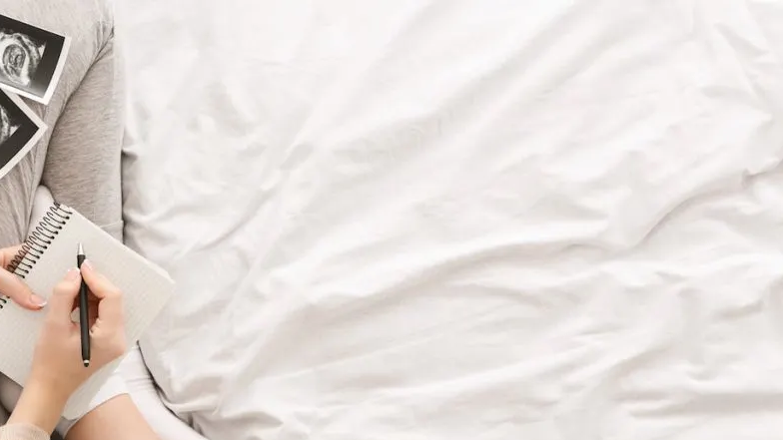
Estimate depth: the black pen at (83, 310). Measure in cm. 115
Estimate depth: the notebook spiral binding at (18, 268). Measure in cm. 123
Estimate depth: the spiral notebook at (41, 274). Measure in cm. 122
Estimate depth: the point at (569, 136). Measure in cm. 129
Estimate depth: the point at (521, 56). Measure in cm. 132
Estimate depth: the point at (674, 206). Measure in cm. 125
